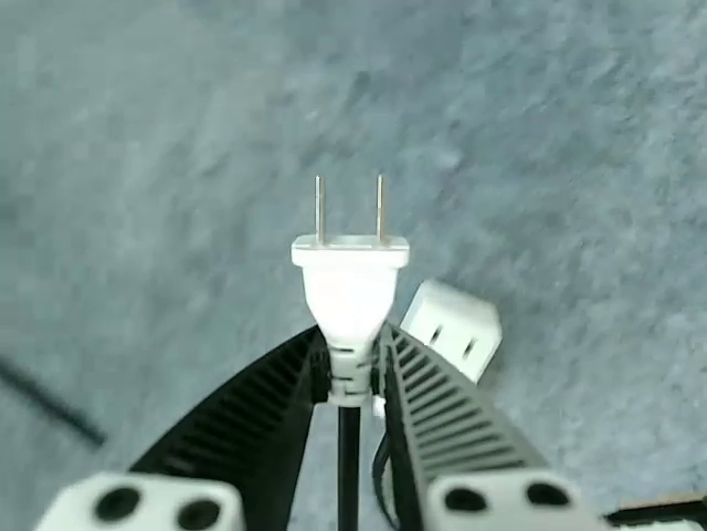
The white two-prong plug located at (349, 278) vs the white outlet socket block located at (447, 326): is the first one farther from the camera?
nope

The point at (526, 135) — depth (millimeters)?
156 millimeters or so.

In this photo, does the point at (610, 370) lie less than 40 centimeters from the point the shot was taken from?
yep

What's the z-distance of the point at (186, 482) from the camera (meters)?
Close to 0.077 meters.

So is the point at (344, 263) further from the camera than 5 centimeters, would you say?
yep

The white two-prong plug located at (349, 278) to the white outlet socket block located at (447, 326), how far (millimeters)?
Straight line: 71 millimeters.

